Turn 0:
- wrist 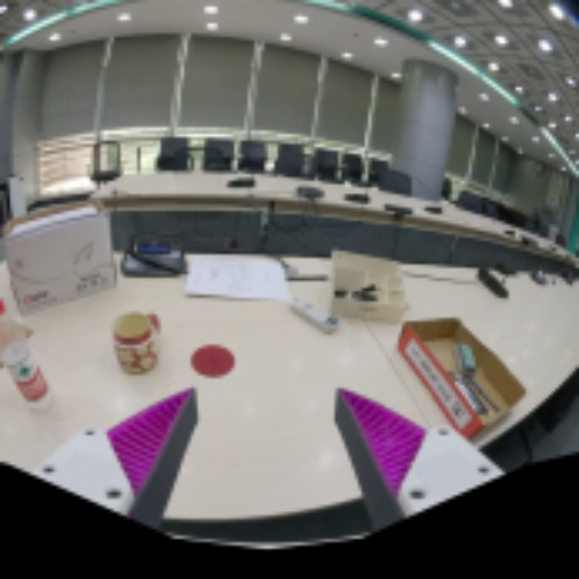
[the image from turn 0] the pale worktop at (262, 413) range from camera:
0.48 m
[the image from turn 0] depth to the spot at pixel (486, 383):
0.61 m
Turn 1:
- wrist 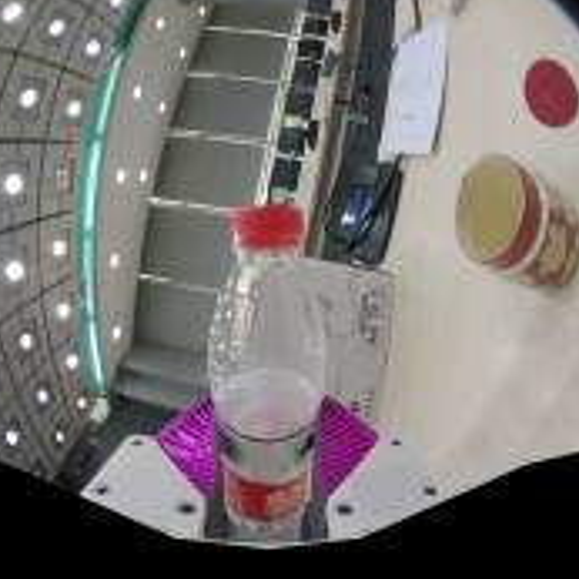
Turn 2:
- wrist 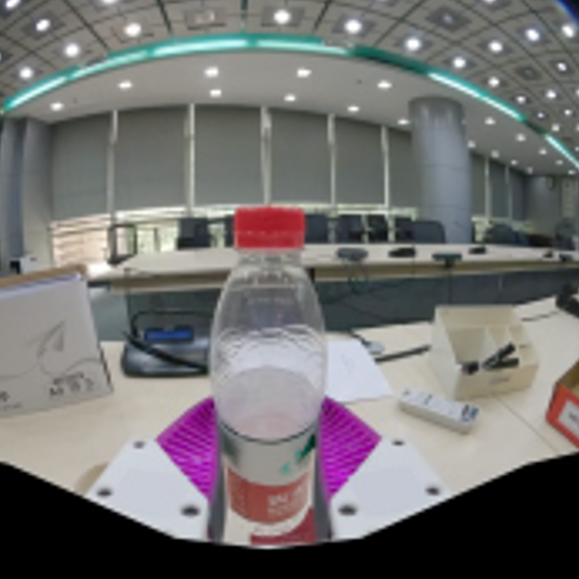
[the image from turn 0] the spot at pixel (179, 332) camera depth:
0.62 m
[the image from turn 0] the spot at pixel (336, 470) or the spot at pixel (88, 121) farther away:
the spot at pixel (88, 121)
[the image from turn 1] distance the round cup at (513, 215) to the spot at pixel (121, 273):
4.77 m
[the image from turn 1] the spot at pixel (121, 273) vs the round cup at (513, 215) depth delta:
3.90 m
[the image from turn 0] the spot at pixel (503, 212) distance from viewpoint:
4.55 m
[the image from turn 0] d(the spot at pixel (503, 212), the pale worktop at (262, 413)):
6.26 m
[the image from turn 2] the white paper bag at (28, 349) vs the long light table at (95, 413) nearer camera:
the white paper bag
